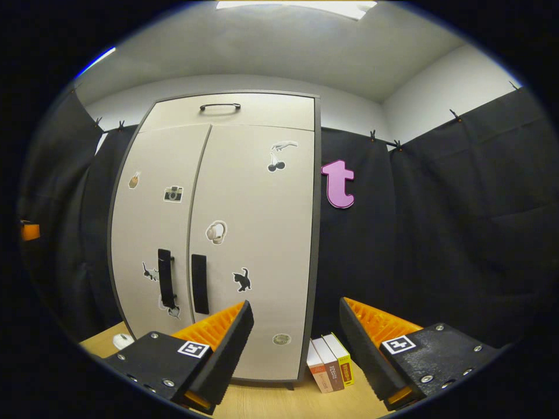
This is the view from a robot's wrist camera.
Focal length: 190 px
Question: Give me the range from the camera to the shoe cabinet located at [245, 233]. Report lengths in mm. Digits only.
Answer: 377

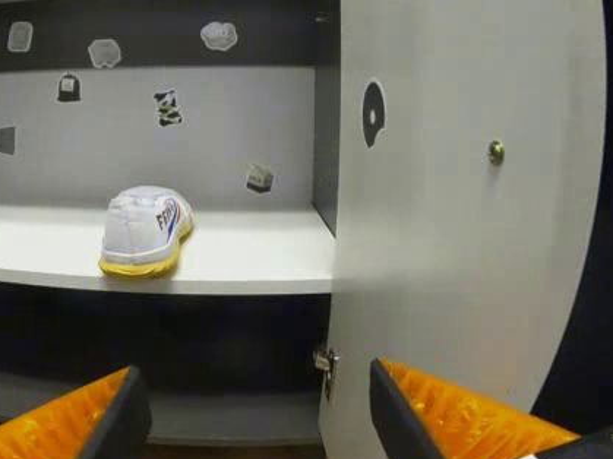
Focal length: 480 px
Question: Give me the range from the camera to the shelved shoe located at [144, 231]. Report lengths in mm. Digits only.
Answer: 339

